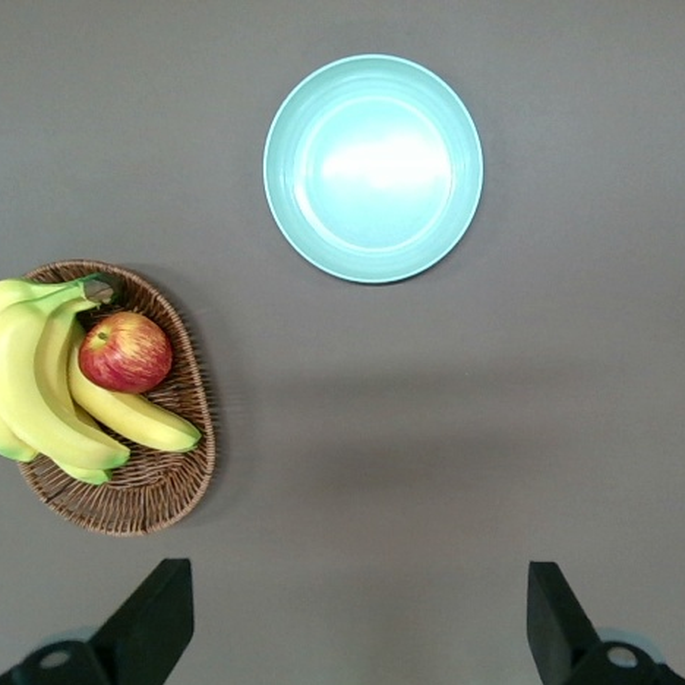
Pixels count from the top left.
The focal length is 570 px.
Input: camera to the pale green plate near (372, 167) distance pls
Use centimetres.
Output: Roughly 52.4 cm.
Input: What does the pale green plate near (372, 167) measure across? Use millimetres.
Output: Roughly 197 mm.
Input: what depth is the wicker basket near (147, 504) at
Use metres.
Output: Roughly 0.577 m.
